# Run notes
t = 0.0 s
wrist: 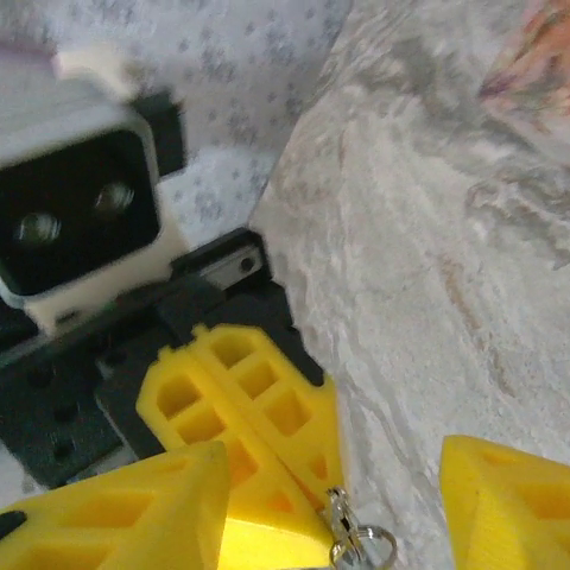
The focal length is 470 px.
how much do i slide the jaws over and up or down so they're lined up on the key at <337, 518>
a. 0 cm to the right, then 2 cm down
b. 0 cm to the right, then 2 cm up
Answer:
a. 0 cm to the right, then 2 cm down
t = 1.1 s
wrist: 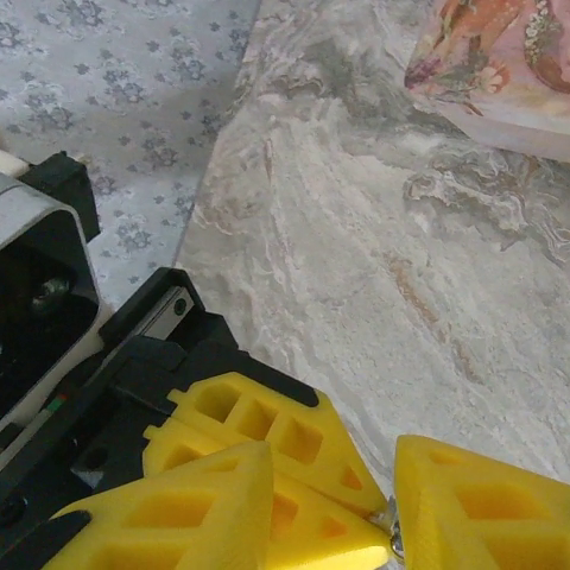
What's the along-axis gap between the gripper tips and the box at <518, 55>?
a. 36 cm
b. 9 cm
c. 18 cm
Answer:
c. 18 cm
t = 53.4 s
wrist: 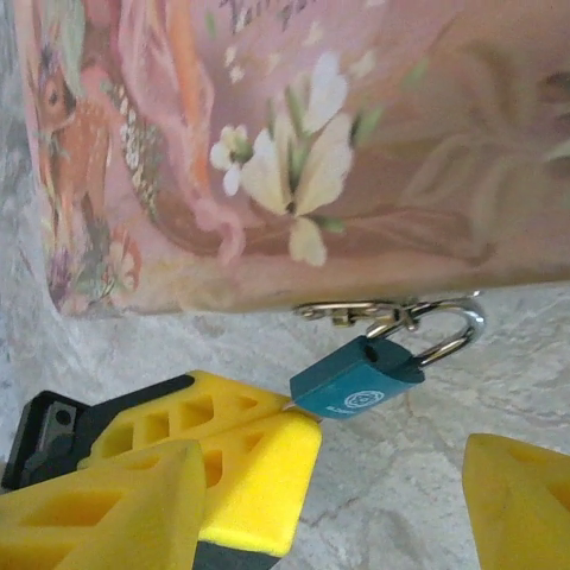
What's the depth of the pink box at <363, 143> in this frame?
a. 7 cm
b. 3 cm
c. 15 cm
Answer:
a. 7 cm
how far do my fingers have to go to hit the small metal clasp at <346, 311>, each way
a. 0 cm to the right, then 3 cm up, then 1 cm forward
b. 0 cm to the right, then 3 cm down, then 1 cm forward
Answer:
a. 0 cm to the right, then 3 cm up, then 1 cm forward
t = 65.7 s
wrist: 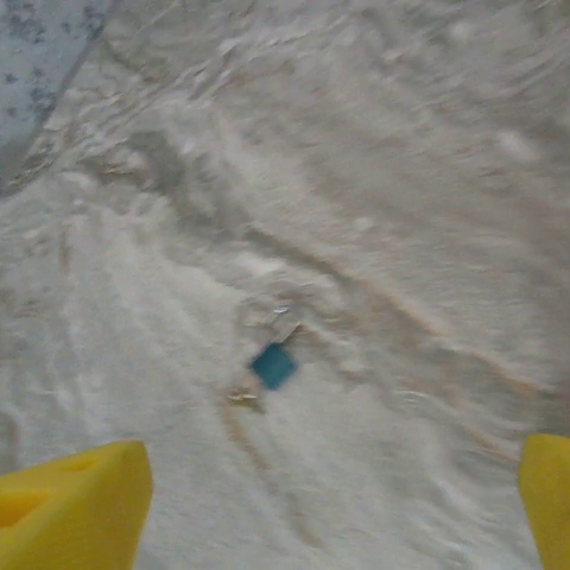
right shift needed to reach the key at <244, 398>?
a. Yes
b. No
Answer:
b. No
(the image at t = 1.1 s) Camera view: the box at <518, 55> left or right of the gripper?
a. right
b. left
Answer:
a. right
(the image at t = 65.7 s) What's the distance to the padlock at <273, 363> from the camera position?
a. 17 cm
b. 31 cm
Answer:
b. 31 cm
